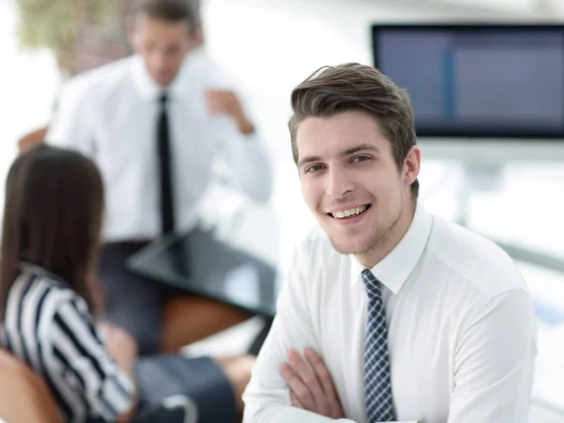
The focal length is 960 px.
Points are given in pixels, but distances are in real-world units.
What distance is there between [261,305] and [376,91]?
111 cm

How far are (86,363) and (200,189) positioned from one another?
1.04 m

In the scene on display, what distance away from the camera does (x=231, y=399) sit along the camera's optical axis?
2.29 m

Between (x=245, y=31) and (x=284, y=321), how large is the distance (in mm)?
3326

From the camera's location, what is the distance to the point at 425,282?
1522 mm

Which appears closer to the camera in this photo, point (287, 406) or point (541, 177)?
point (287, 406)

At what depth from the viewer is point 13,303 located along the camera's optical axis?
6.55ft

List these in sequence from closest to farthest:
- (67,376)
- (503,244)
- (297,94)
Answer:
(297,94) → (67,376) → (503,244)

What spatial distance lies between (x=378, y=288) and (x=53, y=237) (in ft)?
2.62

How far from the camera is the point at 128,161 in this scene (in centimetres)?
291

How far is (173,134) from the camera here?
2.91 meters

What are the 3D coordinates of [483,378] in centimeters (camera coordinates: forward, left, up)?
(142, -30, -25)

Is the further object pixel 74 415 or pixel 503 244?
pixel 503 244

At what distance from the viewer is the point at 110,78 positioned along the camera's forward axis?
2946 millimetres

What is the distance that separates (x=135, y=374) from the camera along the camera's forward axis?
7.60ft

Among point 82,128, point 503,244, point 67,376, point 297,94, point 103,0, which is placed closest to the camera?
point 297,94

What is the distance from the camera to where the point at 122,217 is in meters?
2.90

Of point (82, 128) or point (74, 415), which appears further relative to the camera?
point (82, 128)

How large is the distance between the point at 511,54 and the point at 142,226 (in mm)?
1184

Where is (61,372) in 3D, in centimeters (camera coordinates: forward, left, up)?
(199, 46, -33)

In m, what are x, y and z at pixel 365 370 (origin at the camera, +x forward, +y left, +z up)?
(1.60, -0.14, -0.26)

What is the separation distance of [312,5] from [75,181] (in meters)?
2.88

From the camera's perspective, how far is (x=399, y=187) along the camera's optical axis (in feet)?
4.84
